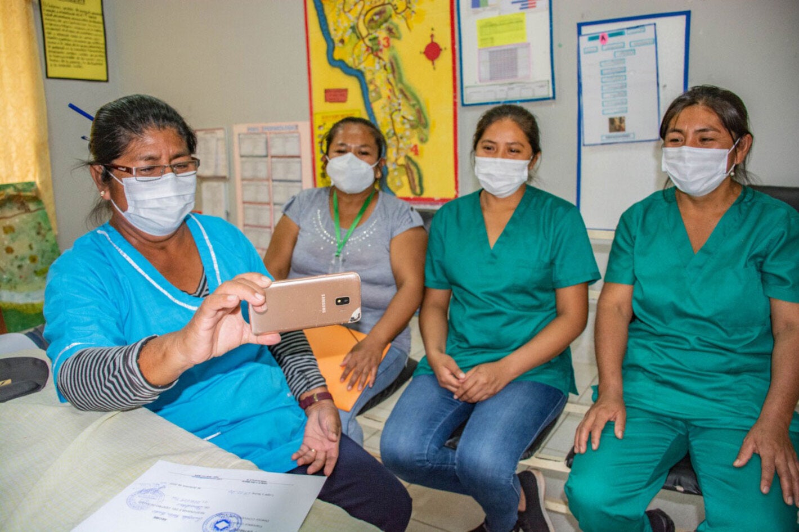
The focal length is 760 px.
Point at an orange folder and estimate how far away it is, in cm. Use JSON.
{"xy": [333, 357], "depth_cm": 144.6}
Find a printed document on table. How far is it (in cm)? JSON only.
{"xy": [207, 501], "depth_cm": 79.8}
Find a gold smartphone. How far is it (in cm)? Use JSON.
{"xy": [309, 303], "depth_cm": 96.7}
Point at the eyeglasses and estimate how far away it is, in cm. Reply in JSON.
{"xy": [157, 169], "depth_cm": 107.7}
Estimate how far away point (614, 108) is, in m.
1.784
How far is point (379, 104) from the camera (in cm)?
216.3
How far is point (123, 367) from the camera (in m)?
0.898
